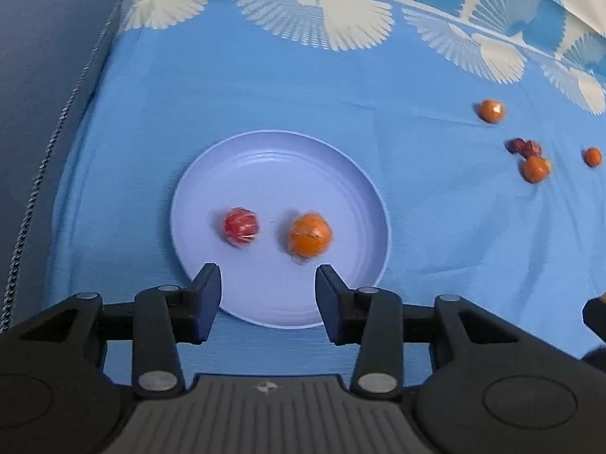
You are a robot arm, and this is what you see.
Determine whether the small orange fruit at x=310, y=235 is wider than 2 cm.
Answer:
yes
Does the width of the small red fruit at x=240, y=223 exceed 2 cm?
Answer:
yes
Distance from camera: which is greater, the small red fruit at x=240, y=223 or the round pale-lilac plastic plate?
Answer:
round pale-lilac plastic plate
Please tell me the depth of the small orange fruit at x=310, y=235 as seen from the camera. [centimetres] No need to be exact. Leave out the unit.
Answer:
32
